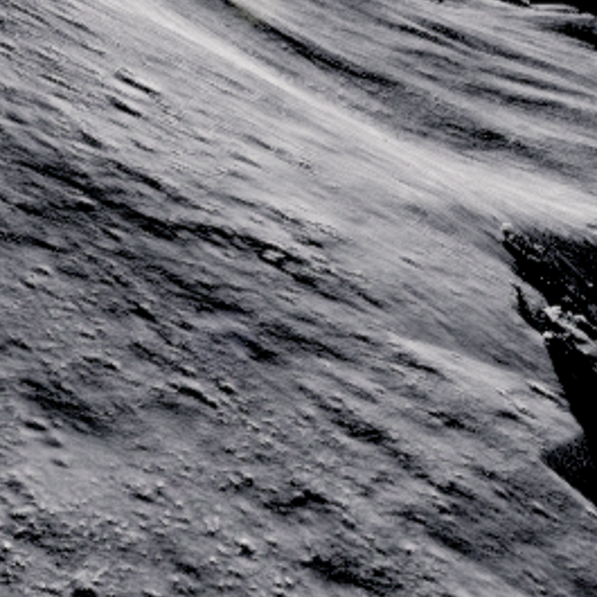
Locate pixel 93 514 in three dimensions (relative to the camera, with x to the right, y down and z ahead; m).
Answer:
(-2.39, 2.38, 8.83)

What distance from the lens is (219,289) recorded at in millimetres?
14120

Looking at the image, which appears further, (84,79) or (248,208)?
(84,79)

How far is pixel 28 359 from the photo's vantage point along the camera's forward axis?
33.9ft

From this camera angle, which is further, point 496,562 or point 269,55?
point 269,55

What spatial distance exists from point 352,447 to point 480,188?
34.2 m

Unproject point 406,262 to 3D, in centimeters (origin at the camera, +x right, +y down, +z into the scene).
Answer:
(281, -111, 1957)

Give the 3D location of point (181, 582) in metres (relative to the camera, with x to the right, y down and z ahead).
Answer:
(-1.33, 3.00, 8.69)

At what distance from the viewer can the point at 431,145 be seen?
2500 inches

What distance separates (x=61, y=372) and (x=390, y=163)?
2331cm

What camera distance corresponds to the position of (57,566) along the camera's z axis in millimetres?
8145

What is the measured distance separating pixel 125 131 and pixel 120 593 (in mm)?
12943

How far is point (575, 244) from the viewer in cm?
4403

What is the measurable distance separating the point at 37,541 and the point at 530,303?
1729cm

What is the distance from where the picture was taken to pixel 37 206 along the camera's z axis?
13607mm

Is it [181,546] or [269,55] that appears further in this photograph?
[269,55]

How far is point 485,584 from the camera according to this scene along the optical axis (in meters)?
10.8

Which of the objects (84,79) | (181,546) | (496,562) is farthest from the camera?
(84,79)

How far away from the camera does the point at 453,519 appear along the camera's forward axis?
38.0 ft

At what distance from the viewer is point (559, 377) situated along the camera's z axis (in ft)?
61.0

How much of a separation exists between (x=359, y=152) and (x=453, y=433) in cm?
1860

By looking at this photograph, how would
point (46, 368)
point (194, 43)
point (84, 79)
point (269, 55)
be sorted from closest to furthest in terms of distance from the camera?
point (46, 368) < point (84, 79) < point (194, 43) < point (269, 55)

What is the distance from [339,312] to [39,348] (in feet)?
22.0
